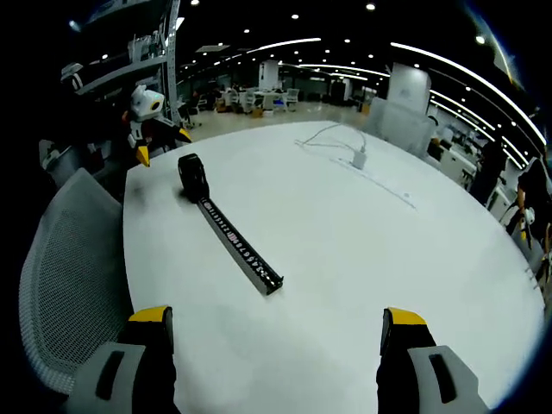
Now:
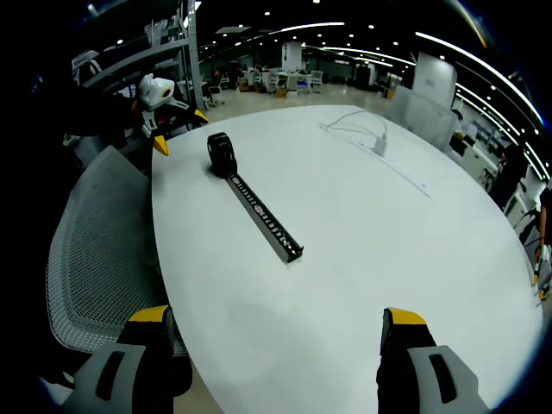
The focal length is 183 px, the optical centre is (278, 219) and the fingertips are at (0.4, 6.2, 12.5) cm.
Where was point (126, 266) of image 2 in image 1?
[97, 301]
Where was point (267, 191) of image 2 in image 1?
[242, 215]
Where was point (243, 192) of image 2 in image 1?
[215, 218]
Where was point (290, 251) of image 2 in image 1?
[268, 282]
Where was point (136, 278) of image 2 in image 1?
[108, 315]
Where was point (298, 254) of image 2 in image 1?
[278, 285]
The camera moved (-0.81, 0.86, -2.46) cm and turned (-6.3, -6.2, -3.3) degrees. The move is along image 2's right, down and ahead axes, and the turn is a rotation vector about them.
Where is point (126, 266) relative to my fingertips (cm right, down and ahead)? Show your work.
Same point in image 1: (97, 301)
Lens distortion: too large to triangulate
Depth ≈ 18.7 cm
Right of the camera ≈ -21.7 cm
Down from the camera ≈ 6.6 cm
From the fingertips = (right, down, depth) − fingertips = (-21.7, 6.6, 18.7) − (0.4, 6.2, 12.5) = (-22.1, 0.4, 6.2) cm
Would closing now pinch that exact spot? no
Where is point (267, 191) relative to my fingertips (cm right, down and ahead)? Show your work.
Same point in image 1: (242, 215)
Lens distortion: small
Without the rotation = (242, 215) rotated by (6.3, 6.2, 3.3) degrees = (263, 193)
Disparity in x = 263 − 267 = -4 px, too small to triangulate
Depth ≈ 33.0 cm
Right of the camera ≈ -2.0 cm
Down from the camera ≈ -5.2 cm
From the fingertips = (right, down, depth) − fingertips = (-2.0, -5.2, 33.0) − (0.4, 6.2, 12.5) = (-2.4, -11.4, 20.5) cm
Would closing now pinch that exact spot? no
